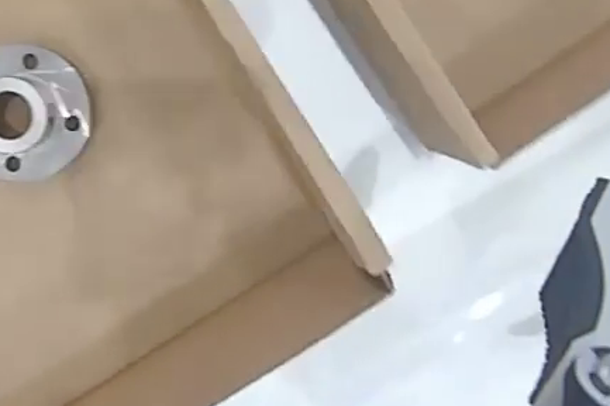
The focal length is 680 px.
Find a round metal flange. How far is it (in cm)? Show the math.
Location: (20, 109)
Opposite edges: (22, 45), (22, 182)
Size in pixels = 182 − 45 = 137 px
Actual size ≈ 5.5 cm
Depth = focal length × actual size / size in pixels = 680 × 5.5 / 137 = 27.3 cm
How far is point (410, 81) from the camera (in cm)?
22.6
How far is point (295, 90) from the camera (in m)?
0.281
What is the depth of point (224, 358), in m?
0.244
